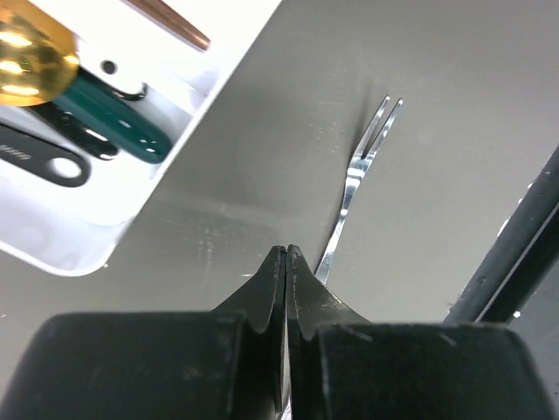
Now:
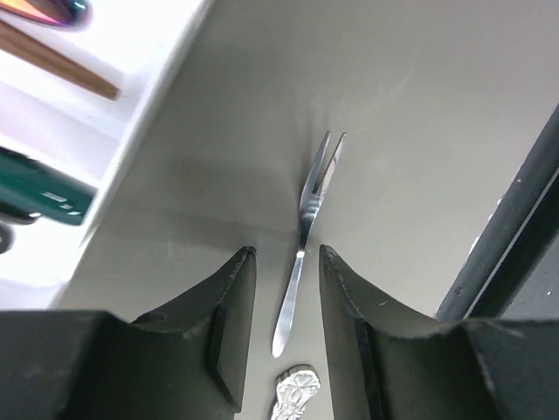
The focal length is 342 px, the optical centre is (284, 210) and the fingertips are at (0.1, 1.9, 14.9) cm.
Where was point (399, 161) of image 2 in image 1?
[442, 136]
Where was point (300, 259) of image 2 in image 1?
[341, 221]
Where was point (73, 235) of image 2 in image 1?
[144, 174]
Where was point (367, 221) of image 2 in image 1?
[406, 191]
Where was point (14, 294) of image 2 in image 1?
[87, 233]
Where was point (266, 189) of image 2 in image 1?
[321, 149]
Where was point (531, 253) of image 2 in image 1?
[556, 244]
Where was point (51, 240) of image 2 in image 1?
[125, 178]
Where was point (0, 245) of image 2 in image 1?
[80, 178]
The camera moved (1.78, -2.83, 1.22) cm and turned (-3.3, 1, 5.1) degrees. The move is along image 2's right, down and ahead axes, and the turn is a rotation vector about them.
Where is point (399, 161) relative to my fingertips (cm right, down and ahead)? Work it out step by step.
In image 1: (442, 136)
Lens distortion: small
Without the rotation = (442, 136) rotated by (3.3, -1, -5.1) degrees = (429, 102)
Parallax in y = 102 - 161 = -59 px
Pixels from centre = 102 - 210 = -108 px
Depth = (focal length * move down - pixels from centre * move ahead) / parallax = (342 * (-2.83) - (-108) * 1.22) / (-59) = (-967.86 - (-131.76)) / (-59) = -836.1 / (-59) = 14.2 cm
Right of the camera = (x - centre x) * depth / focal length = (399 - 284) * 14.2 / 342 = 4.8 cm
Down from the camera = (y - centre y) * depth / focal length = (161 - 210) * 14.2 / 342 = -2.0 cm
Offset = (right, down, depth) - fingertips = (4.8, -2.0, 14.2) - (0.1, 1.9, 14.9) = (4.7, -3.9, -0.7) cm
Is that point where the fingertips would close? no
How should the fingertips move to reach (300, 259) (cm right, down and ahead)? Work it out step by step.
In image 1: (341, 221)
Lens distortion: small
Without the rotation = (341, 221) rotated by (3.3, -1, -5.1) degrees = (335, 196)
Parallax in y = 196 - 259 = -63 px
Pixels from centre = 196 - 210 = -14 px
Depth = (focal length * move down - pixels from centre * move ahead) / parallax = (342 * (-2.83) - (-14) * 1.22) / (-63) = (-967.86 - (-17.08)) / (-63) = -950.78 / (-63) = 15.1 cm
Right of the camera = (x - centre x) * depth / focal length = (300 - 284) * 15.1 / 342 = 0.7 cm
Down from the camera = (y - centre y) * depth / focal length = (259 - 210) * 15.1 / 342 = 2.2 cm
Offset = (right, down, depth) - fingertips = (0.7, 2.2, 15.1) - (0.1, 1.9, 14.9) = (0.6, 0.3, 0.2) cm
Is that point where the fingertips would close? yes
